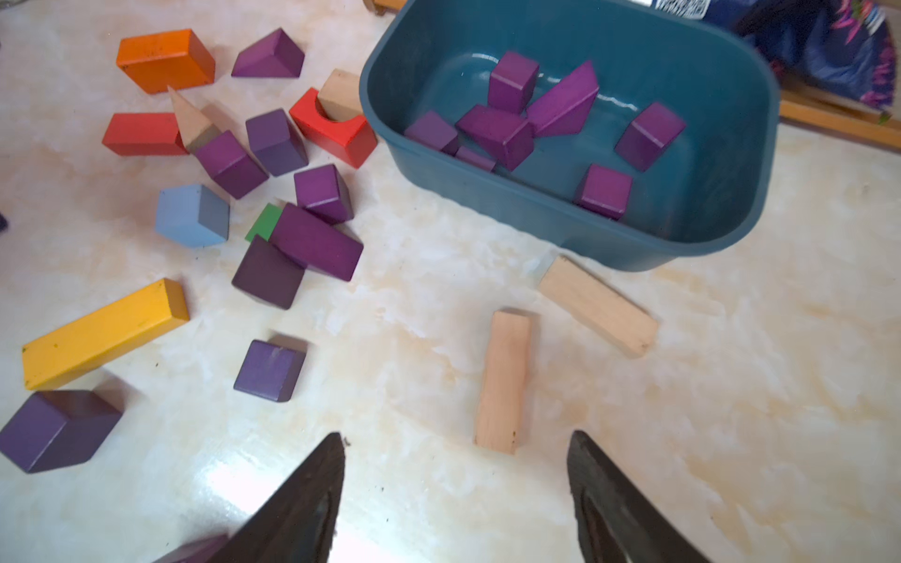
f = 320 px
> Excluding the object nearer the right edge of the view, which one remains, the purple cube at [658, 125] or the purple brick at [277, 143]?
the purple brick
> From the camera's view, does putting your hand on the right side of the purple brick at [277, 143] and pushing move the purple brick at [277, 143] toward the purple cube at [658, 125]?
no
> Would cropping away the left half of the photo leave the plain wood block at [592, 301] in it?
yes
